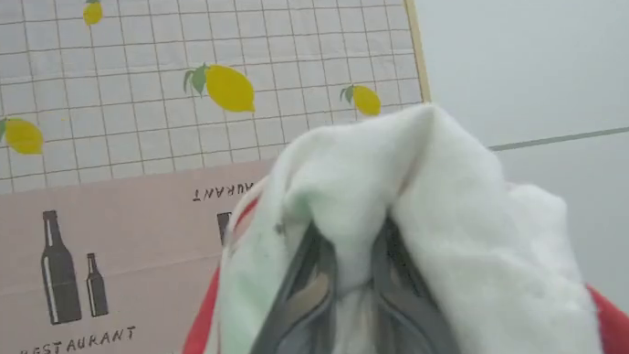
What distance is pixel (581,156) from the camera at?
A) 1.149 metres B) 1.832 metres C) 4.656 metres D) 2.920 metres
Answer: A
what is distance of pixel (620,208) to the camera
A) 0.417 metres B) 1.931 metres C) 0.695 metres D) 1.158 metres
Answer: D
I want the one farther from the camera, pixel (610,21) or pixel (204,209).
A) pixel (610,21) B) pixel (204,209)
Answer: A
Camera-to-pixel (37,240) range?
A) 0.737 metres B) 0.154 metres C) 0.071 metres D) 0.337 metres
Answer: A
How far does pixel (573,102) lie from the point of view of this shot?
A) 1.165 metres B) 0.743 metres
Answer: A
